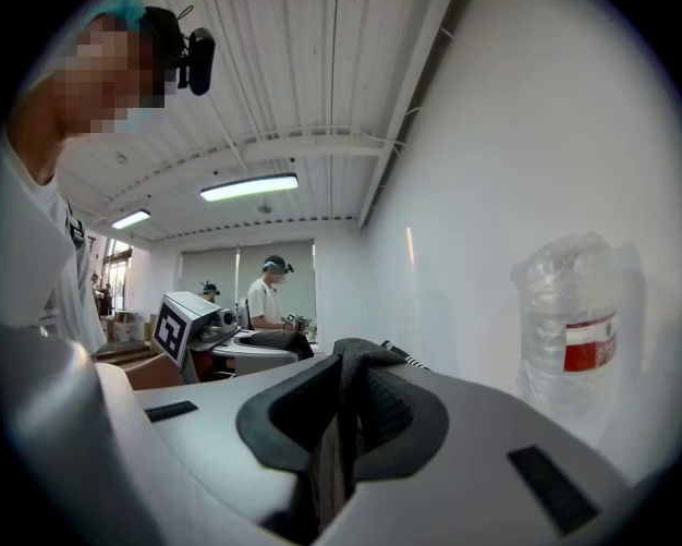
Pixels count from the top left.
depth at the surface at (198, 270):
312.9 centimeters
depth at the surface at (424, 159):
105.1 centimeters
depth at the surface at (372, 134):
139.7 centimeters
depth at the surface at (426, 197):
111.1 centimeters
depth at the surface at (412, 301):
142.0 centimeters
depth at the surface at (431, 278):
111.0 centimeters
